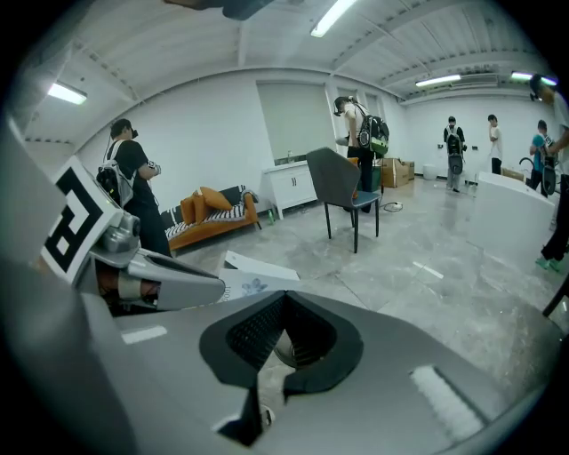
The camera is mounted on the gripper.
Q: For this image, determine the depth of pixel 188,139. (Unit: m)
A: Roughly 1.63 metres.
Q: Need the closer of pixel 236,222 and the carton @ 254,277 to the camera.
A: The carton @ 254,277.
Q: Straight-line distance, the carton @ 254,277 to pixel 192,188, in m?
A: Roughly 2.40 metres.
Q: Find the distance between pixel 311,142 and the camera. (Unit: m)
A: Roughly 2.43 metres.
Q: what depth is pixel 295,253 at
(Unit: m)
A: Roughly 1.20 metres.
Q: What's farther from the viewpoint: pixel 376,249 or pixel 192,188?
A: Pixel 192,188.
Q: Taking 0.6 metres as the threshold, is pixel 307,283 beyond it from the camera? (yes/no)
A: Yes.
